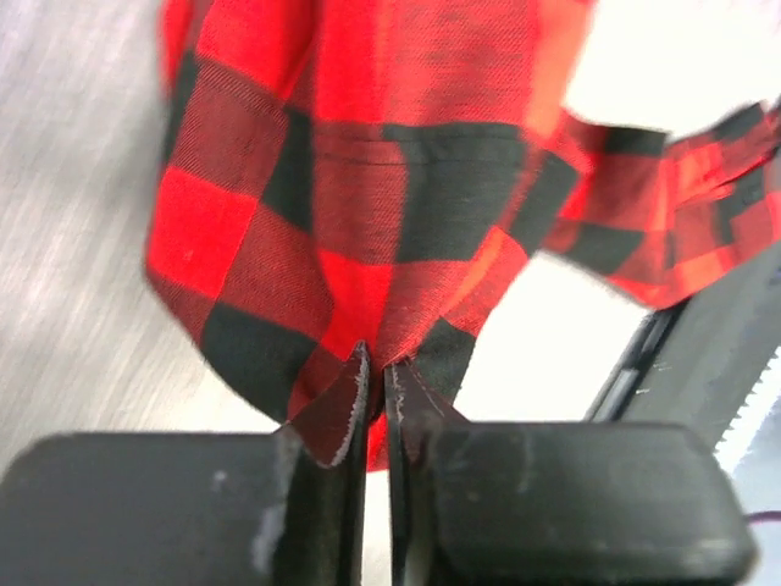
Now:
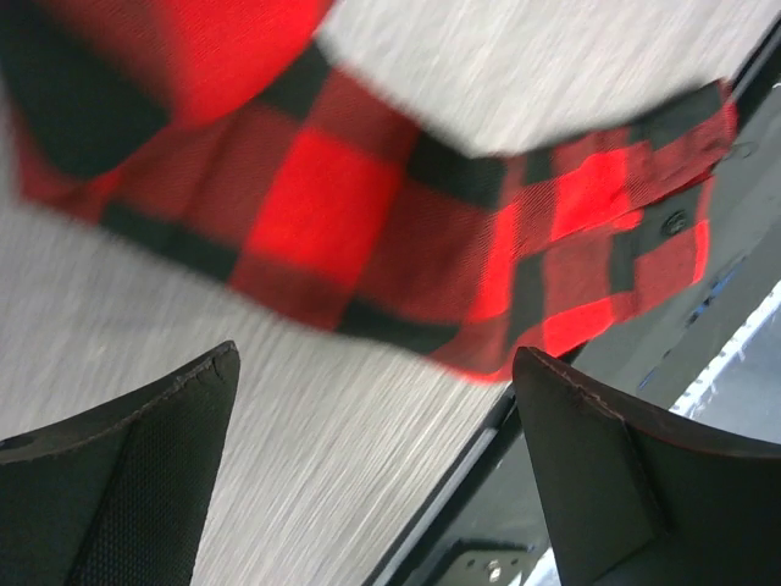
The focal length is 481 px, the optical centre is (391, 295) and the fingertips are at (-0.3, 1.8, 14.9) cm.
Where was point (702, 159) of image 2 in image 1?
[759, 149]
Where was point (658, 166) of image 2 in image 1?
[731, 155]
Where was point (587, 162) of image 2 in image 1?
[688, 155]
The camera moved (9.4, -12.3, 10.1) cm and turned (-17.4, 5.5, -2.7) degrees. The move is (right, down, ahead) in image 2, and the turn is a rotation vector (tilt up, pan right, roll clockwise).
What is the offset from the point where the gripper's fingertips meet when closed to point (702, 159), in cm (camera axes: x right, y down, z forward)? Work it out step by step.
Same point in image 1: (759, 149)
Lens distortion: small
Corrected for the turn = (759, 149) rotated by (17.4, -5.5, 2.7) degrees = (746, 5)
Parallax in y = 5 − 159 = -154 px
Pixels from centre = 5 − 295 = -290 px
Depth = (focal length × move down − pixels from centre × move ahead) ÷ parallax = (481 × (-12.3) − (-290) × 10.1) ÷ (-154) = (-5916.3 − (-2929)) ÷ (-154) = -2987.3 ÷ (-154) = 19.4 cm
Right of the camera ≈ 12.7 cm
Down from the camera ≈ -5.6 cm
From the fingertips = (right, down, depth) − fingertips = (12.7, -5.6, 19.4) − (-0.3, 1.8, 14.9) = (13.0, -7.4, 4.5) cm
Is that point where the fingertips would close? no
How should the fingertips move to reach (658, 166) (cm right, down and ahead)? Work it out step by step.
Same point in image 1: (731, 155)
Lens distortion: small
Corrected for the turn = (731, 155) rotated by (17.4, -5.5, 2.7) degrees = (717, 9)
Parallax in y = 9 − 166 = -157 px
Pixels from centre = 9 − 295 = -286 px
Depth = (focal length × move down − pixels from centre × move ahead) ÷ parallax = (481 × (-12.3) − (-286) × 10.1) ÷ (-157) = (-5916.3 − (-2888.6)) ÷ (-157) = -3027.7 ÷ (-157) = 19.3 cm
Right of the camera = (x − centre x) × depth ÷ focal length = (658 − 391) × 19.3 ÷ 481 = 10.7 cm
Down from the camera = (y − centre y) × depth ÷ focal length = (166 − 295) × 19.3 ÷ 481 = -5.2 cm
From the fingertips = (right, down, depth) − fingertips = (10.7, -5.2, 19.3) − (-0.3, 1.8, 14.9) = (11.0, -7.0, 4.4) cm
Is that point where the fingertips would close? no
